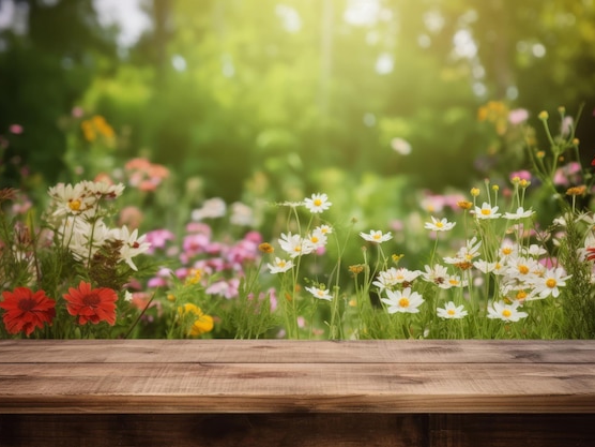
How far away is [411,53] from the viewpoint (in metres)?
12.2

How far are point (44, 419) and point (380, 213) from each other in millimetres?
5488

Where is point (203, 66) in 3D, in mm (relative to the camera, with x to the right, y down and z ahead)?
(-1205, -2011, 9610)

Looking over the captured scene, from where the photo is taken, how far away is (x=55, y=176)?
25.0 feet

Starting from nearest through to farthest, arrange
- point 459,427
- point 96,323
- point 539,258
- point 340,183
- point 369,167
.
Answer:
point 459,427
point 96,323
point 539,258
point 340,183
point 369,167

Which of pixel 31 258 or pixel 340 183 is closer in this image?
pixel 31 258

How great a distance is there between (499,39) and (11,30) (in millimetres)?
7707

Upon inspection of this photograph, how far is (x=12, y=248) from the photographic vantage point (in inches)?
92.6

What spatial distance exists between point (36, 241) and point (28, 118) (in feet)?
20.8

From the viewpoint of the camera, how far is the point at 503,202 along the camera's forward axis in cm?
519

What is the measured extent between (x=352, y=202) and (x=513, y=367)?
5335 millimetres

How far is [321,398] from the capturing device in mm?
1429

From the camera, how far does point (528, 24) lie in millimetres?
12574

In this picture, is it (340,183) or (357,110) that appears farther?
(357,110)

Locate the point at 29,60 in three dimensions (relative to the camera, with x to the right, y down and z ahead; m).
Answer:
(-3.09, -1.88, 8.62)

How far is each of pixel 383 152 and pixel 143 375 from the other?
7.65m

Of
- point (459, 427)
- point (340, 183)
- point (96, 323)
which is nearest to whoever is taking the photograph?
point (459, 427)

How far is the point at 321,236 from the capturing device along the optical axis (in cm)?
228

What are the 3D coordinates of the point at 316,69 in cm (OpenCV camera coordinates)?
(25, -209, 1010)

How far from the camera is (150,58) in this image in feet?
41.1

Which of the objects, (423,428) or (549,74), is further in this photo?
(549,74)

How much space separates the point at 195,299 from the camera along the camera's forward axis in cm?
271

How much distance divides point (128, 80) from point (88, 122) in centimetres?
258
